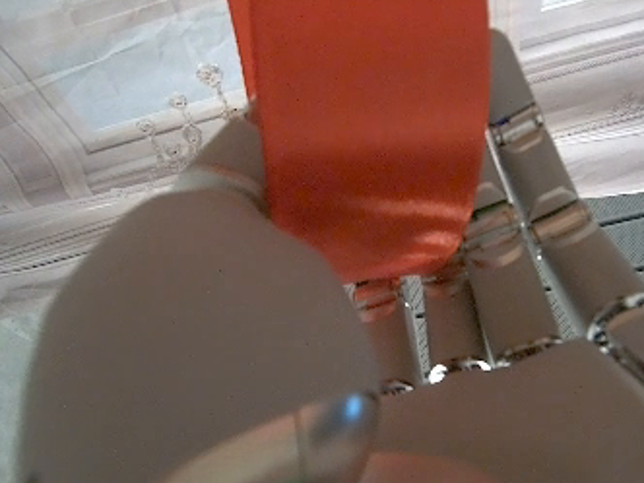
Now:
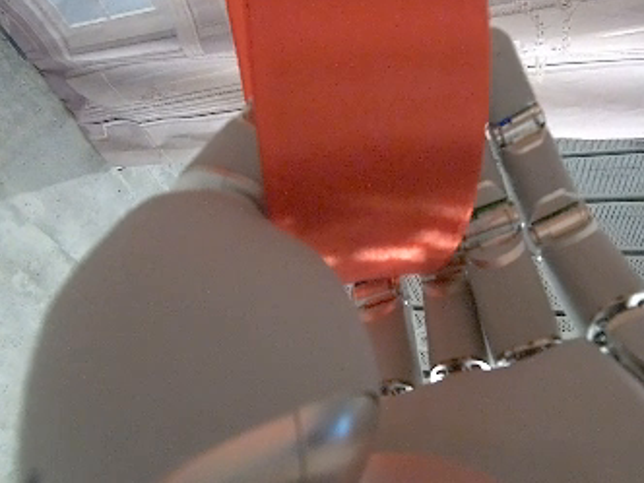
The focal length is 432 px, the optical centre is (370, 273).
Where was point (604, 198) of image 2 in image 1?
hidden
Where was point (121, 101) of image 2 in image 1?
out of view
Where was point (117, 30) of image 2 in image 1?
out of view
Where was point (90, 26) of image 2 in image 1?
out of view
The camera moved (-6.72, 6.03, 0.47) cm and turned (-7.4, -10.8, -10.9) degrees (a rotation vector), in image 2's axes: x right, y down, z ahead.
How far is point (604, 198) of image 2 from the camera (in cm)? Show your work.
In image 1: hidden, so can't triangulate
Estimated depth ≈ 132.9 cm
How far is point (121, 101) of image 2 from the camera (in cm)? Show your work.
In image 1: out of view, so can't triangulate
Estimated depth ≈ 76.8 cm
